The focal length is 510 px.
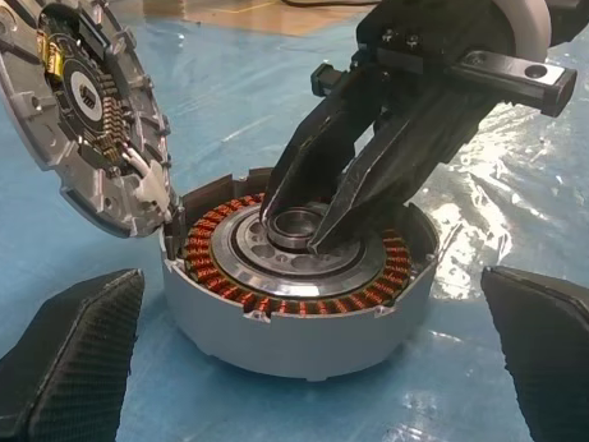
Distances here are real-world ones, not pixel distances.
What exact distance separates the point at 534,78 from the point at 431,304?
0.301 feet

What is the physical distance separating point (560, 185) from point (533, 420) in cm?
26.3

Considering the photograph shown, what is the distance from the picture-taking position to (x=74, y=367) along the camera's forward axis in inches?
2.63

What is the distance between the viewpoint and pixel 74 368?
6.7 cm

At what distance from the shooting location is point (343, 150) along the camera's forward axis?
0.632ft

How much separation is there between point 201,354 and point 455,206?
16.7 centimetres

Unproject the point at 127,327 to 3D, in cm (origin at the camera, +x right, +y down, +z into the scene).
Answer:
(-3.1, 2.0, 9.1)

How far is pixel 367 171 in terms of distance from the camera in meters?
0.163

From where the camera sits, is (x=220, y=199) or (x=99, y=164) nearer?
(x=99, y=164)

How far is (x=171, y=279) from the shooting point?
15.8 centimetres

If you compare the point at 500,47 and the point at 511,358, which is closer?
the point at 511,358

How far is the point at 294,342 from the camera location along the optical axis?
143 millimetres

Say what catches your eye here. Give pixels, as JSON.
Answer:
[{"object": "small metal ring", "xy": [294, 226]}]

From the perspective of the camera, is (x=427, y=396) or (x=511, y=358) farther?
(x=427, y=396)

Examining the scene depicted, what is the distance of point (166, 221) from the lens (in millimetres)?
170

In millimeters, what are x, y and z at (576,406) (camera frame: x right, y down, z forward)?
(41, 27, 74)

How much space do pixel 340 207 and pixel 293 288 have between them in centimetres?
3.0

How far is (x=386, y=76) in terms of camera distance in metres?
0.188
